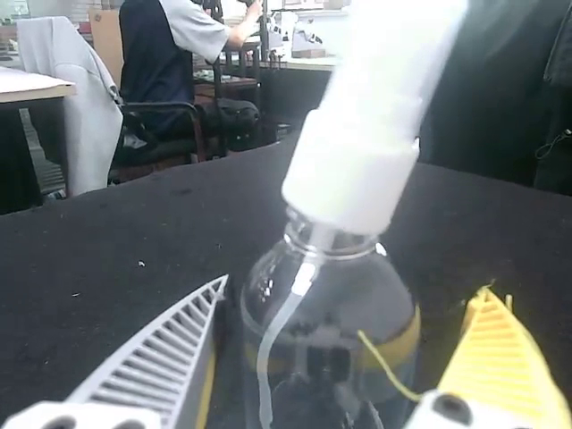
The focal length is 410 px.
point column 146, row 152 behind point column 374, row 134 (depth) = 74 in.
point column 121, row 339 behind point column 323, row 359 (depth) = 5 in.
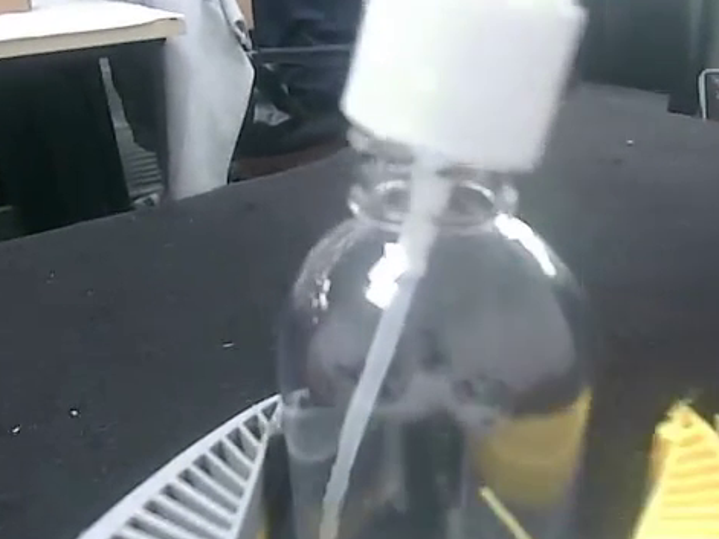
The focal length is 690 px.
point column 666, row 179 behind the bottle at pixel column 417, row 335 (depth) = 12 in.
